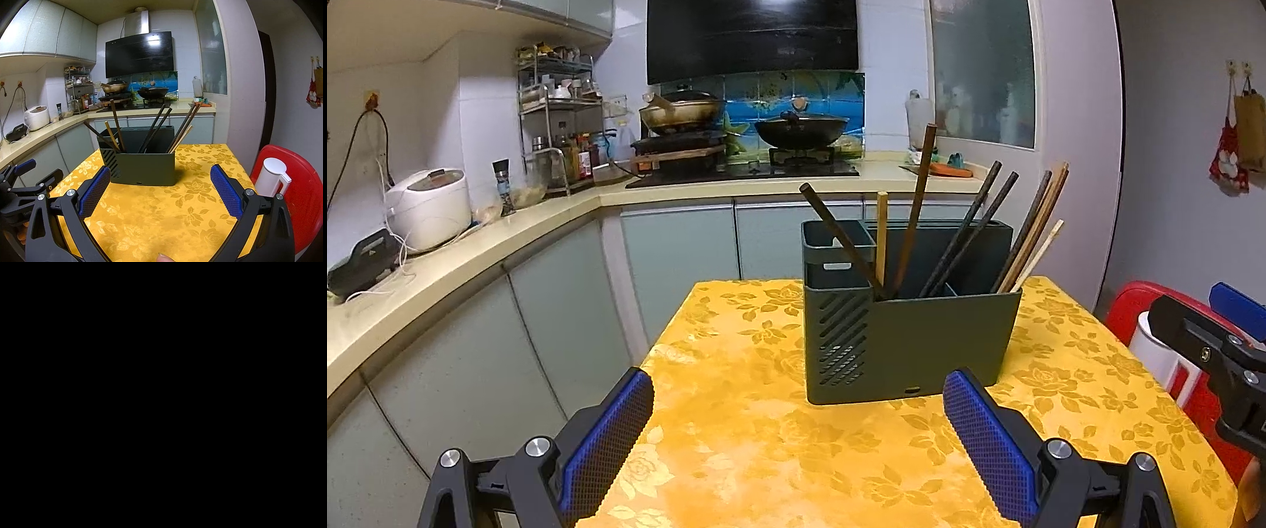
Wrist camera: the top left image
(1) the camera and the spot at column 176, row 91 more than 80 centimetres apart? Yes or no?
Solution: Yes.
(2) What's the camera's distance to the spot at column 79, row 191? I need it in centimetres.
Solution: 6.8 centimetres.
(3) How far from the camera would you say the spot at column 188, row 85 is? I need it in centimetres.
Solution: 142.0 centimetres.
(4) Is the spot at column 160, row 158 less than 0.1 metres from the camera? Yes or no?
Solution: No.
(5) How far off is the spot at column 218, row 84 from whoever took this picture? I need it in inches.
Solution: 33.1 inches.
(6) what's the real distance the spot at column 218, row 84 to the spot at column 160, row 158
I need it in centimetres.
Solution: 83.1 centimetres.
